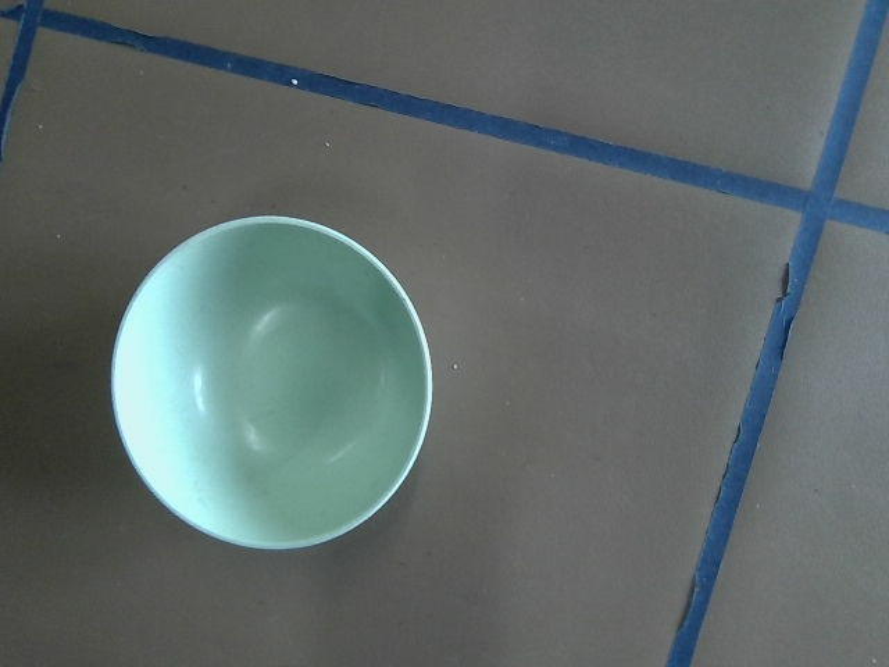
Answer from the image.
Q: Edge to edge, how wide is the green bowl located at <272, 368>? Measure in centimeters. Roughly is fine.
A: 13 cm
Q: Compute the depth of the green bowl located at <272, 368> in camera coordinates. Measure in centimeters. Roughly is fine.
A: 30 cm, roughly.
